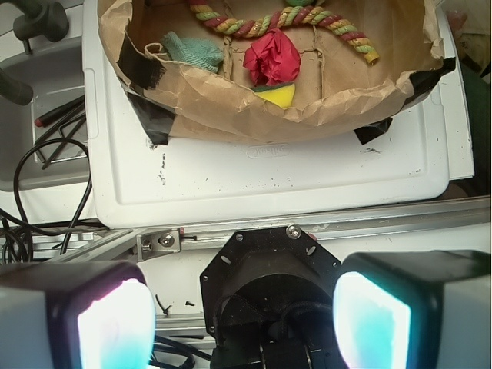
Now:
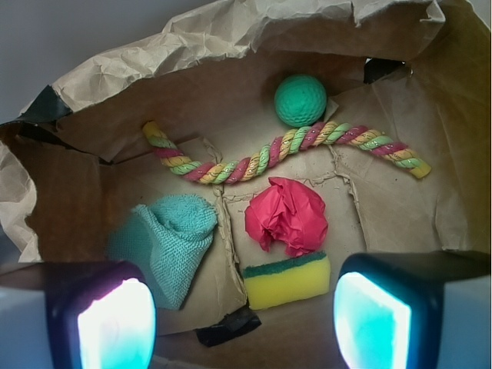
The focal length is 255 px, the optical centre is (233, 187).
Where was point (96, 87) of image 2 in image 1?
out of view
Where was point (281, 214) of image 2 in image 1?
[271, 48]
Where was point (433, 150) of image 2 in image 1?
[383, 45]
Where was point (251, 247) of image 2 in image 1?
[244, 82]
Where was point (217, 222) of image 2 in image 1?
[223, 59]
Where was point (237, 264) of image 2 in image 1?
hidden
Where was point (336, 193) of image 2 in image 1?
[310, 63]
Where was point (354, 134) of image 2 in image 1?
[333, 19]
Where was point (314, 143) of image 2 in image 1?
[303, 20]
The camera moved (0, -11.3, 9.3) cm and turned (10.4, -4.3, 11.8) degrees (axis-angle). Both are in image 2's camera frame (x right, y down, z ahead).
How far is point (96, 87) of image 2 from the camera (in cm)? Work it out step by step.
In image 1: out of view, so can't triangulate
Depth ≈ 12.0 cm
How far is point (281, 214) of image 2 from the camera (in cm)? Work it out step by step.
In image 1: (271, 48)
Lens distortion: small
With the camera's turn undone = (271, 48) rotated by (-10.4, 4.3, -11.8) degrees = (264, 96)
Shift in y = 96 − 214 = -118 px
Pixels from centre = 96 − 187 = -91 px
Depth = (focal length × move down − pixels from centre × move ahead) / shift = (255 × (-11.3) − (-91) × 9.3) / (-118) = (-2881.5 − (-846.3)) / (-118) = -2035.2 / (-118) = 17.2 cm
